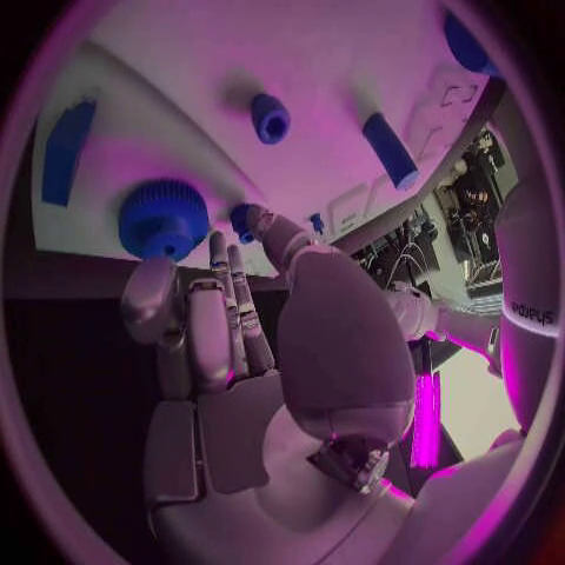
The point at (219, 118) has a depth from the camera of 4.8 centimeters.
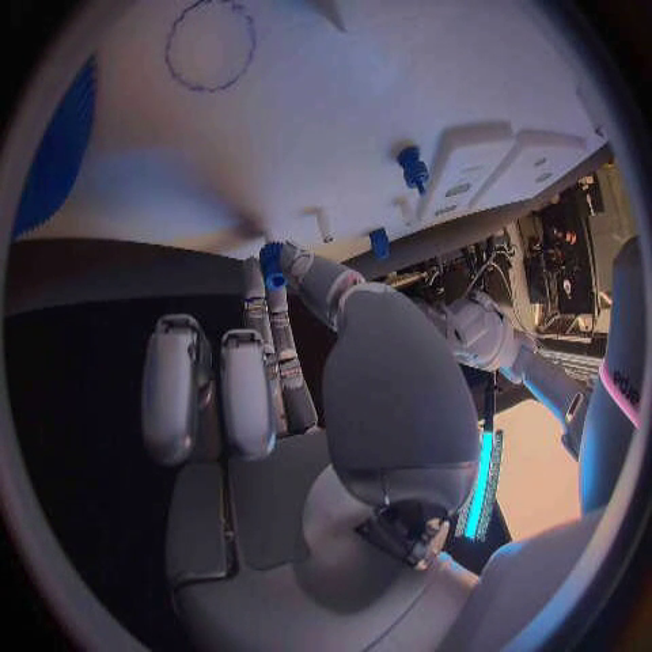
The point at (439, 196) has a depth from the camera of 11.9 centimeters.
